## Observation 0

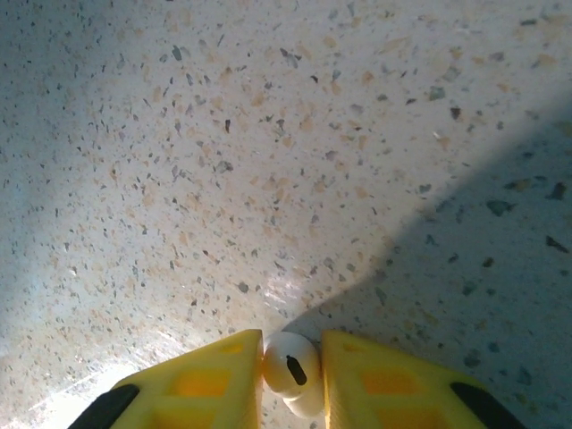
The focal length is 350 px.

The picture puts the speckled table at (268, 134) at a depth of 95 millimeters.
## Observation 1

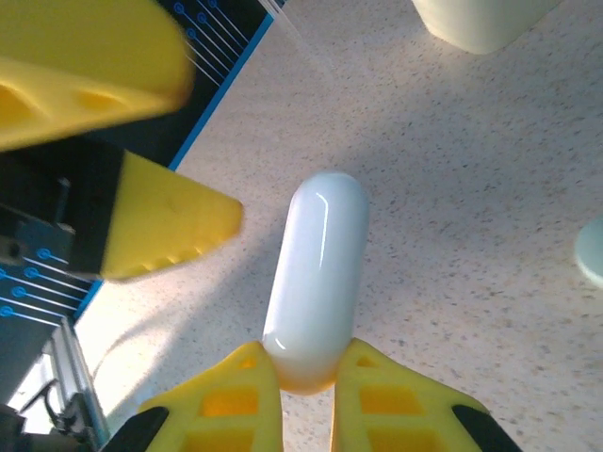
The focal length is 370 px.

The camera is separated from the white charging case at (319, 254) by 87 millimeters.
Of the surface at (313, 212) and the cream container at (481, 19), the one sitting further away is the cream container at (481, 19).
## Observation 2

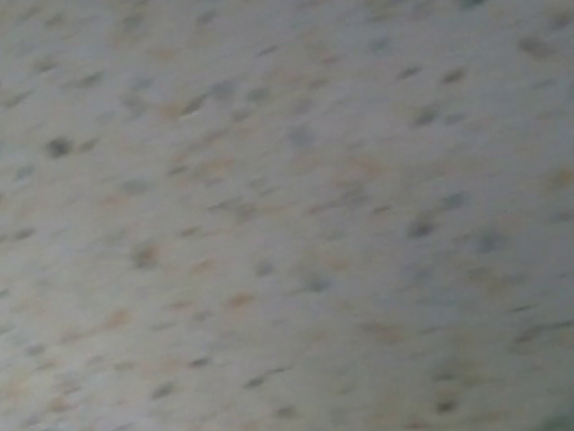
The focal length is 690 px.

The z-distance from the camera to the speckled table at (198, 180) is 114 millimeters.
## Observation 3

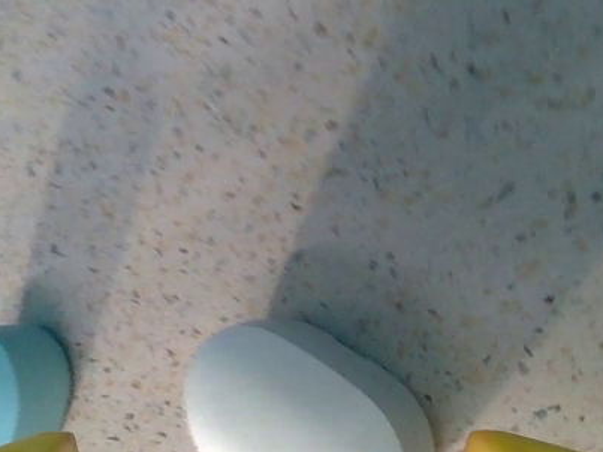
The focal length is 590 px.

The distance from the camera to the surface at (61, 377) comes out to 191 millimeters.
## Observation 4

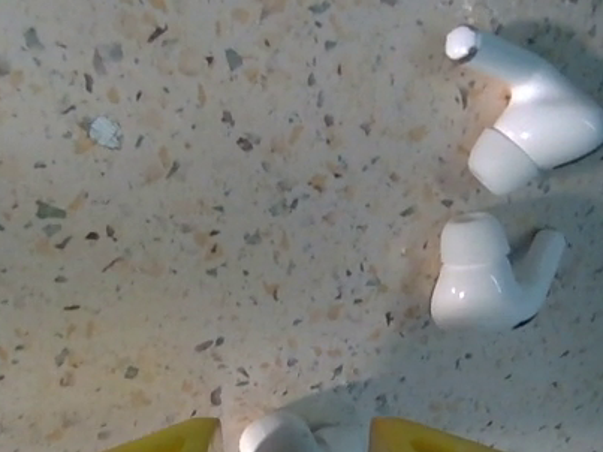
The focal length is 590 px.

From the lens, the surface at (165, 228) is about 89 millimeters away.
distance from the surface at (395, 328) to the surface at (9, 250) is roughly 72 millimeters
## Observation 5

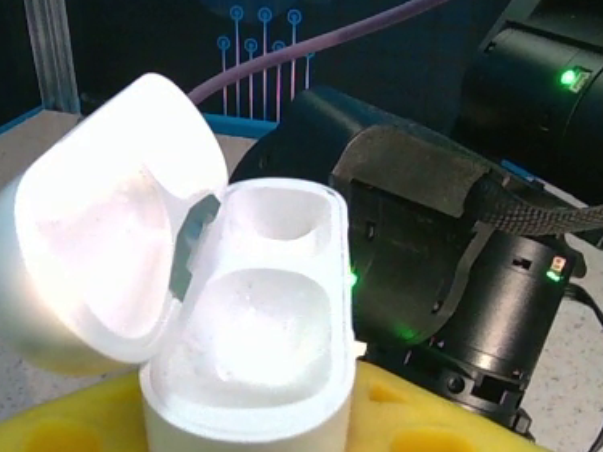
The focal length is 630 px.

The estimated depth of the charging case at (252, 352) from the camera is 64 millimeters.
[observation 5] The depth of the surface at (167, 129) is 90 millimeters.
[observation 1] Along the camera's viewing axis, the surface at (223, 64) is 725 millimeters out.
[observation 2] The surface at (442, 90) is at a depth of 104 millimeters.
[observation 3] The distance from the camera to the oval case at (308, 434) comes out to 122 millimeters.
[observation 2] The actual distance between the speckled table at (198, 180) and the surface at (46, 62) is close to 34 millimeters.
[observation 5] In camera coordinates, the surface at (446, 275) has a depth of 190 millimeters.
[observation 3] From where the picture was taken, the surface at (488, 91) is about 129 millimeters away.
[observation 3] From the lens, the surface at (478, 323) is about 130 millimeters away.
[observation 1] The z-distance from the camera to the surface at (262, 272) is 377 millimeters.
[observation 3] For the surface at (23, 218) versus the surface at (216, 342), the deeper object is the surface at (23, 218).
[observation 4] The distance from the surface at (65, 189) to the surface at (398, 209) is 56 millimeters.
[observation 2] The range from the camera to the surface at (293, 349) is 108 millimeters.
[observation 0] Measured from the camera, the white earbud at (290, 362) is 91 millimeters away.
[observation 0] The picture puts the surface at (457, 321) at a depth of 77 millimeters.
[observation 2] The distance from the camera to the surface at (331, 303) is 107 millimeters.
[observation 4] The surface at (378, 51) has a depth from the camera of 92 millimeters.
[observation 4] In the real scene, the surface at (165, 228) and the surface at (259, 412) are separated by 43 millimeters, point to point.
